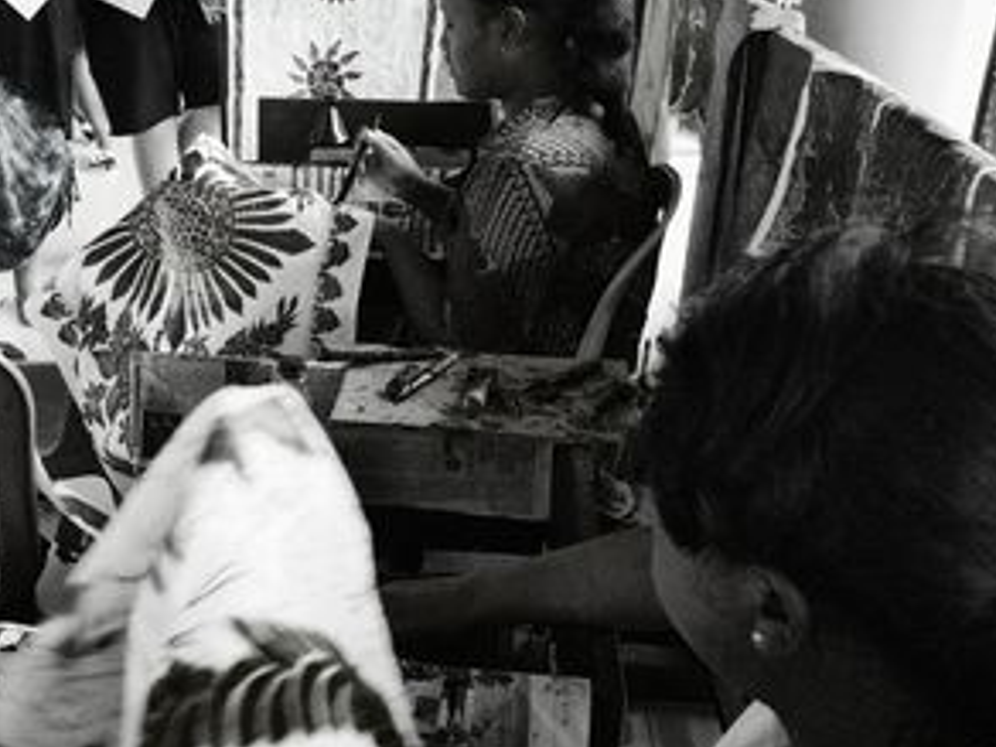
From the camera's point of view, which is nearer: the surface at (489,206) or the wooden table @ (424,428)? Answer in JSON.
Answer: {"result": "wooden table @ (424,428)"}
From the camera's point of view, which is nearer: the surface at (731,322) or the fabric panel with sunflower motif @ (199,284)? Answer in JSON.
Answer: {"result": "surface at (731,322)"}
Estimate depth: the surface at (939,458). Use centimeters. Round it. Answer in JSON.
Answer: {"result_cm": 183}
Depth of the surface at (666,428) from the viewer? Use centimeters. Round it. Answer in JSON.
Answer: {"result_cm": 198}
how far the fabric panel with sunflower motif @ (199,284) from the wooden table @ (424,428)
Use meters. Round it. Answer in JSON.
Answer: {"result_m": 0.80}
